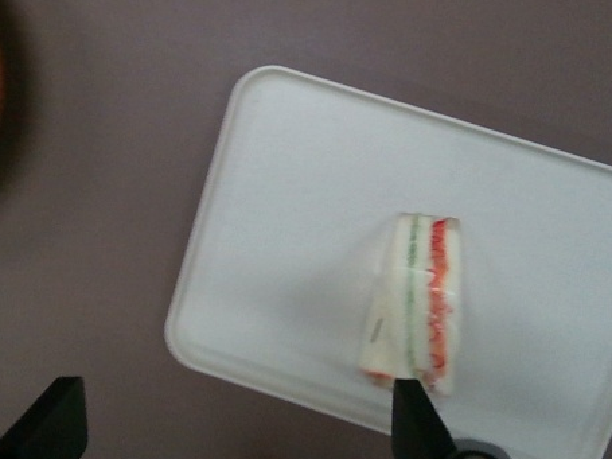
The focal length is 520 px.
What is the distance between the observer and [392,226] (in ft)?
1.430

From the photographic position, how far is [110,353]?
18.23 inches

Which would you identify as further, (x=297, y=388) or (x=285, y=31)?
(x=297, y=388)

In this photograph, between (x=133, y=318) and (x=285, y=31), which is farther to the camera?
(x=133, y=318)

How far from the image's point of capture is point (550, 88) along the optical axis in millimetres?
416

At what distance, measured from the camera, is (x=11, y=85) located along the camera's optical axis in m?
0.438

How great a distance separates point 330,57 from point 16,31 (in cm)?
27.1

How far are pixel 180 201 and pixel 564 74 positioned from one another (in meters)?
0.326

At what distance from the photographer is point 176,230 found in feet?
1.466

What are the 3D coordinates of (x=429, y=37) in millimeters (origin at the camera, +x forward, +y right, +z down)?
(417, 98, -154)

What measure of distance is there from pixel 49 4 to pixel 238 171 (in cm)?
21.6

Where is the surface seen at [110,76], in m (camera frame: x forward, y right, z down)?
(0.434, -0.167, -0.131)

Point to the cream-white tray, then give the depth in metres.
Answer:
(292, 185), 0.436 metres

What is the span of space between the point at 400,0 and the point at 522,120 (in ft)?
0.448

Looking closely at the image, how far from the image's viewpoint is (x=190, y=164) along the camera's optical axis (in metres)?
0.440

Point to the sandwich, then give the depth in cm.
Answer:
(420, 306), 37.2 cm

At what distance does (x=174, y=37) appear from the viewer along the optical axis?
16.84 inches

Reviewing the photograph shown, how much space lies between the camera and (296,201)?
43.8 centimetres
